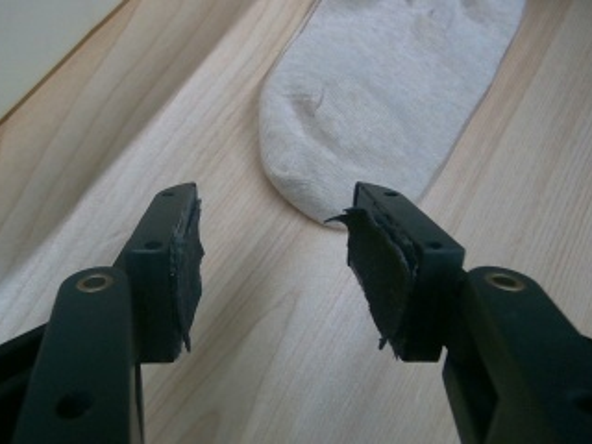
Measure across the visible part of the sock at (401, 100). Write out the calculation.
Real span: about 8.3 cm
Endpoints: (297, 39), (458, 133)
Span in the image = sqrt((458 - 297)^2 + (133 - 39)^2) = 186 px
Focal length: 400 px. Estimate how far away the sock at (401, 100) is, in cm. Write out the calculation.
Distance = focal length * real span / span in the image = 400 * 8.3 / 186 = 17.8 cm
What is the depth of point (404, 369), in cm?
14.5
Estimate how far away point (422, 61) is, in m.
0.18
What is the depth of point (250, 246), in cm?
14.9
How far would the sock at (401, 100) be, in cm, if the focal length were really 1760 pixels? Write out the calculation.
Distance = focal length * real span / span in the image = 1760 * 8.3 / 186 = 78.5 cm
